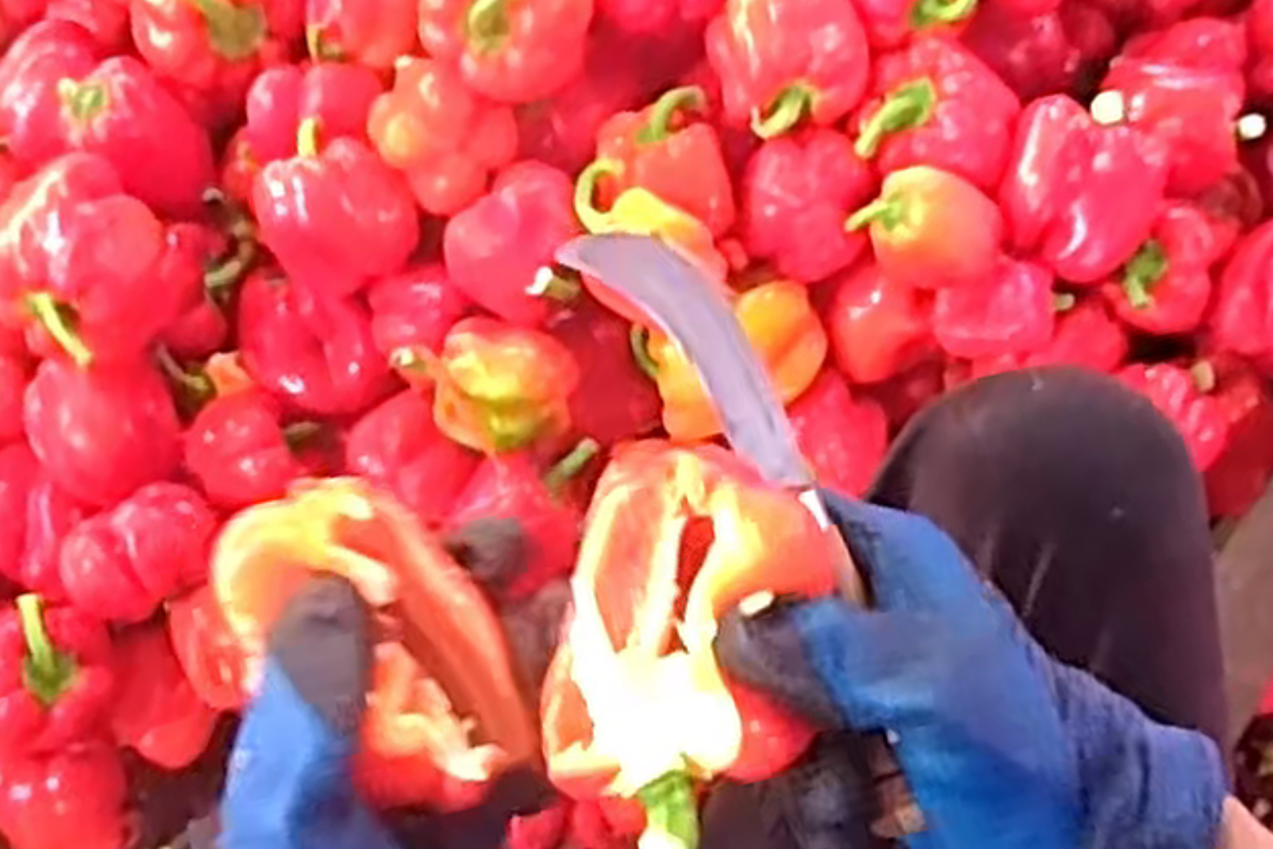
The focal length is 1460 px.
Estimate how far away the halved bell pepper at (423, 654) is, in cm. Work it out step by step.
Opposite edges: (243, 509), (499, 783)
Actual size: about 10.0 cm
Size in pixels = sqrt((499 - 243)^2 + (783 - 509)^2) = 375 px
Distance = focal length * actual size / size in pixels = 1460 * 10.0 / 375 = 38.9 cm
